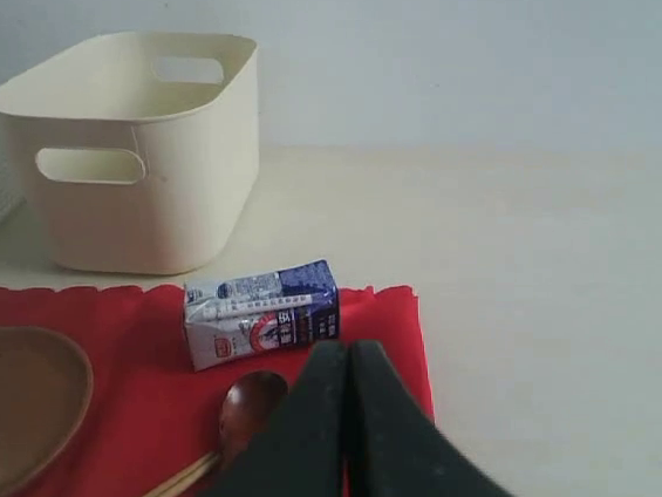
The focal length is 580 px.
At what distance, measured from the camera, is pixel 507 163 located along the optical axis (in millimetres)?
658

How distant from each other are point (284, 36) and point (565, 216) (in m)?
0.353

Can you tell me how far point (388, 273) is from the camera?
0.490m

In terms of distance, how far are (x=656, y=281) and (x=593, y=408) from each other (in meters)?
0.164

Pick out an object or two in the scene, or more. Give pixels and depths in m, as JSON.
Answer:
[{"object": "chopsticks", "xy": [159, 495], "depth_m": 0.323}]

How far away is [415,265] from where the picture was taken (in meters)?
0.499

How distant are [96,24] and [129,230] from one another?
1.019ft

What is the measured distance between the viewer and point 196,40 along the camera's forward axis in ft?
1.973

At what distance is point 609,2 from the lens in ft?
1.918

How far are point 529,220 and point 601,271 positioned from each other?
0.291ft

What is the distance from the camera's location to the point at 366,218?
56.2cm

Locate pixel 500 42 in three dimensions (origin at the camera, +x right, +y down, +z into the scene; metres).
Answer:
(0.184, -0.223, 0.617)

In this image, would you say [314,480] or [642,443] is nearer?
[314,480]

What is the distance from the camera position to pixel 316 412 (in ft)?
0.289

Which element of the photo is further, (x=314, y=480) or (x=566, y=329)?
(x=566, y=329)

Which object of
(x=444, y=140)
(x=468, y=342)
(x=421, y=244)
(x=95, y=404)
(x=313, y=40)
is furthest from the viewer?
(x=444, y=140)

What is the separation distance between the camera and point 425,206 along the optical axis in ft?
1.902

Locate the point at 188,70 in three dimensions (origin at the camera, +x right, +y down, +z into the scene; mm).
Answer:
(-158, -196, 636)
